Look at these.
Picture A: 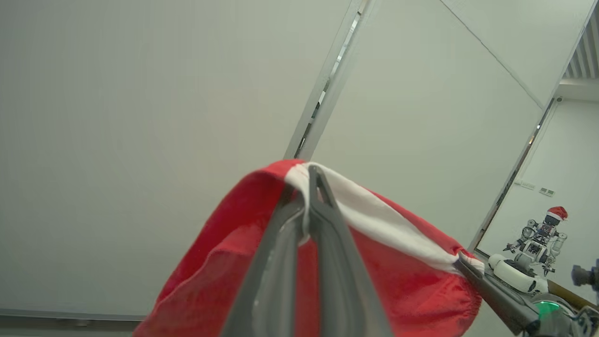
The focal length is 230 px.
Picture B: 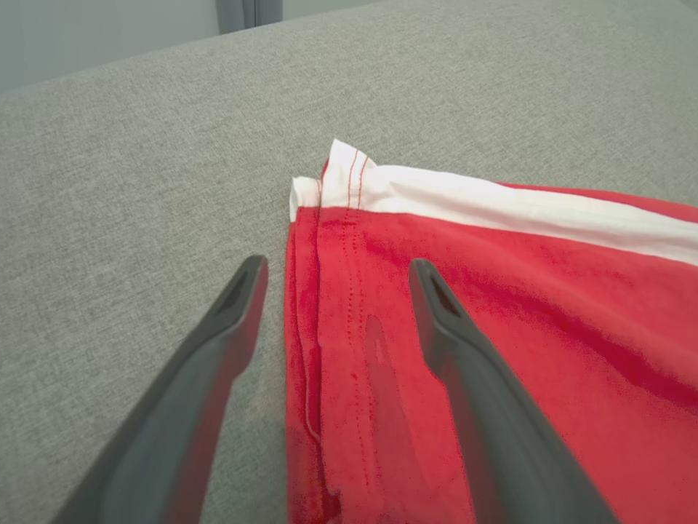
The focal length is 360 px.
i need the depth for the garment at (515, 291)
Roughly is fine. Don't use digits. sixteen centimetres
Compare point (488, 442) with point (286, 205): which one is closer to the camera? point (488, 442)
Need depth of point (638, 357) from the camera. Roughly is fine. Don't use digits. sixteen centimetres
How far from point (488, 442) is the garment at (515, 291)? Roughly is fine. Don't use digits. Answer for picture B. eleven centimetres
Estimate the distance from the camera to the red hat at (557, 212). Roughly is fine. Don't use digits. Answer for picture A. two hundred eighty-five centimetres
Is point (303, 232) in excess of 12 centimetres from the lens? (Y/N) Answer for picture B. Y
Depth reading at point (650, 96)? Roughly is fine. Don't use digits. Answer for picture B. twenty-eight centimetres
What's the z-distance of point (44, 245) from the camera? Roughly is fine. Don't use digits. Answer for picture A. forty-nine centimetres
